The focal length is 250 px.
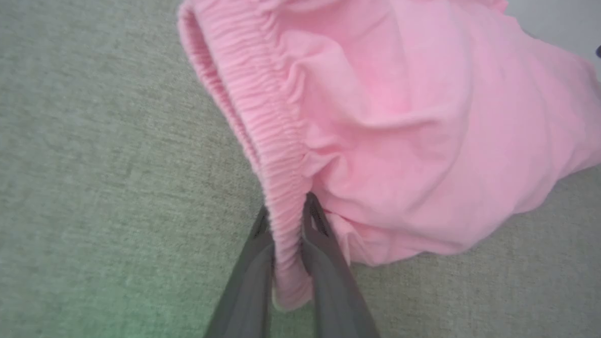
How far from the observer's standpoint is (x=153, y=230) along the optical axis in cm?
8.2

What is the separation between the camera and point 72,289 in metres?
0.072

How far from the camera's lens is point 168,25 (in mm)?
105

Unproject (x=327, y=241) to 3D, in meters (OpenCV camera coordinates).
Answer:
(0.008, 0.022, 0.075)

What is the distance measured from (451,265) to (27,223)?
0.159m

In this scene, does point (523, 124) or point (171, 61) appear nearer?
point (171, 61)

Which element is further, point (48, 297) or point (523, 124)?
point (523, 124)

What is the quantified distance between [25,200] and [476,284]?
178mm

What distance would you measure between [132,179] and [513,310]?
0.177 meters

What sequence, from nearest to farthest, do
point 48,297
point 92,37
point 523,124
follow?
point 48,297, point 92,37, point 523,124

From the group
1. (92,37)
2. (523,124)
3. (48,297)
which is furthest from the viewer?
(523,124)

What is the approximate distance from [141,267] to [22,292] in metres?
0.034

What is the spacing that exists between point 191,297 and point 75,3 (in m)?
0.127

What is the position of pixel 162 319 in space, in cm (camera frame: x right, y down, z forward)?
(-4.4, 4.8, 7.7)

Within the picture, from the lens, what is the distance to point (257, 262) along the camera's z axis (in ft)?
0.222

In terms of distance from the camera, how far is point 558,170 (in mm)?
127

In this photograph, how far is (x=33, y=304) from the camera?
6.9 centimetres

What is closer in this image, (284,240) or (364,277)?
(284,240)

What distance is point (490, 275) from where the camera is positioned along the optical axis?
11.7 cm

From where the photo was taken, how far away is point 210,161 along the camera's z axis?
0.301ft

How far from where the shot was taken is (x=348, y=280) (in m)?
0.064

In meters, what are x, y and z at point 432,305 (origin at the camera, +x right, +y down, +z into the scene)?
(0.056, 0.058, 0.105)

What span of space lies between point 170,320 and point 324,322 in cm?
5.3
